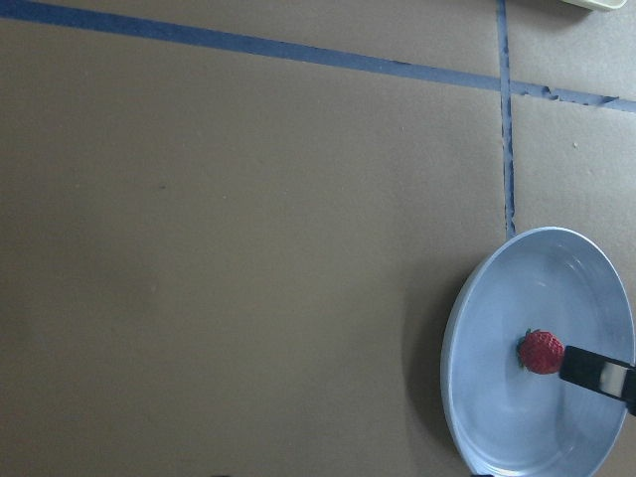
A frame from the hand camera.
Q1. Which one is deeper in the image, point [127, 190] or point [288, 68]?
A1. point [288, 68]

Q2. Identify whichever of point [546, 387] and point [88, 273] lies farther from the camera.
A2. point [546, 387]

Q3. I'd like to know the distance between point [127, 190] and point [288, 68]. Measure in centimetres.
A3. 11.8 cm

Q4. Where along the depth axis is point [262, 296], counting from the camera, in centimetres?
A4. 26.9 cm

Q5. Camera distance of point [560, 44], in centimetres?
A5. 38.4 cm

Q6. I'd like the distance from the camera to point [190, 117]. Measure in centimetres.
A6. 25.2 cm

